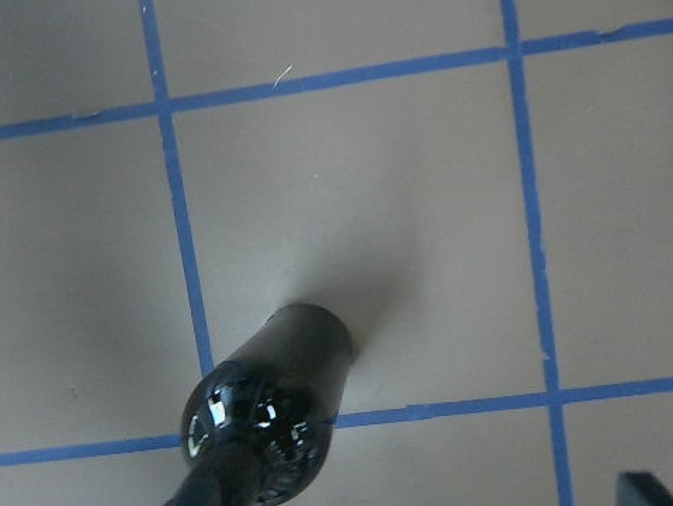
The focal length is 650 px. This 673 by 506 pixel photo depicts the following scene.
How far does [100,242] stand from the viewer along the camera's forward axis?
1.547 feet

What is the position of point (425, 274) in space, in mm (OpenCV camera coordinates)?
(61, 15, 446)

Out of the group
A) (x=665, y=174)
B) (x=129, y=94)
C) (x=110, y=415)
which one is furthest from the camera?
(x=110, y=415)

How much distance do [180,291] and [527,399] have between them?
0.256m

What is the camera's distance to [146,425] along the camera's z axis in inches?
19.06

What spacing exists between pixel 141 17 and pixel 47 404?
28.7 cm

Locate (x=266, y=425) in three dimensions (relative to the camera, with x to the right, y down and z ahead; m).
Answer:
(-0.030, 0.075, 0.285)

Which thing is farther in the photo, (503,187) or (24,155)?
(24,155)

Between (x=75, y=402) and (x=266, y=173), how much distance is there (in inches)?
8.74

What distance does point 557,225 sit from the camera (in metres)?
0.430

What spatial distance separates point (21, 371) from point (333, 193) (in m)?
0.267

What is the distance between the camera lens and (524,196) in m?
0.431

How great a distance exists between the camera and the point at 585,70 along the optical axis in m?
0.416

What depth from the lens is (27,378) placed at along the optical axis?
491mm

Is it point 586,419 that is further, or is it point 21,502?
point 21,502

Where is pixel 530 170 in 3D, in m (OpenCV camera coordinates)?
(0.130, -0.055, 0.429)

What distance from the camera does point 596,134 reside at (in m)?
0.420

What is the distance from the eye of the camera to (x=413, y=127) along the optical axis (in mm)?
434

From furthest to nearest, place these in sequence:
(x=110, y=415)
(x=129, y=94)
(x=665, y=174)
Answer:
(x=110, y=415)
(x=129, y=94)
(x=665, y=174)

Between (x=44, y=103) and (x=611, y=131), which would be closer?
(x=611, y=131)

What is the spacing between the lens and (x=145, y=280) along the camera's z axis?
0.471 m

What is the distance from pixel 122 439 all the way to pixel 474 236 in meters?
0.295

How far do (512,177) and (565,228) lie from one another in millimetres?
50
